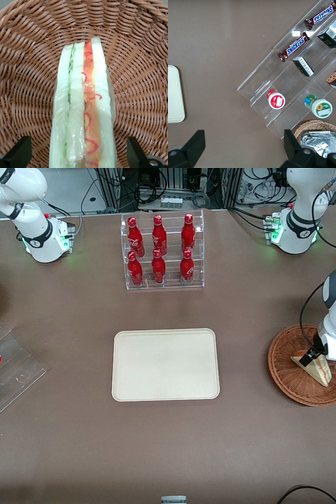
* **fingertip offset to the sandwich near (83, 118):** 5 mm right / 34 mm up / 32 mm back.
* **measured fingertip distance to the basket near (159, 89):** 127 mm.
